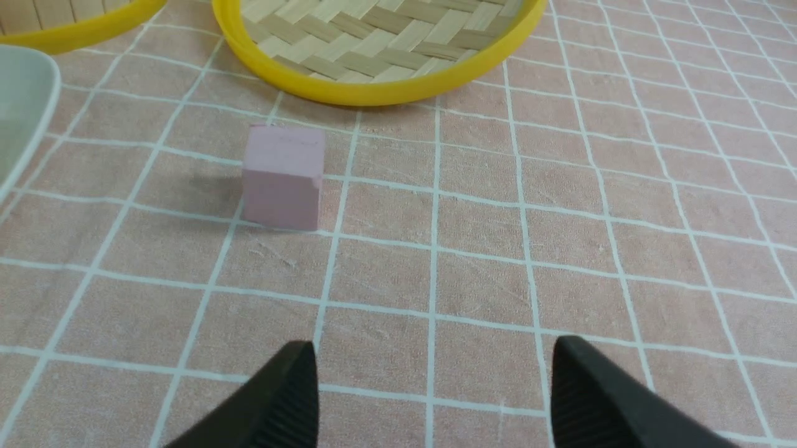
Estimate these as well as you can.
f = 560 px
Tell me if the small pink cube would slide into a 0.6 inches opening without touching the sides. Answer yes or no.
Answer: No.
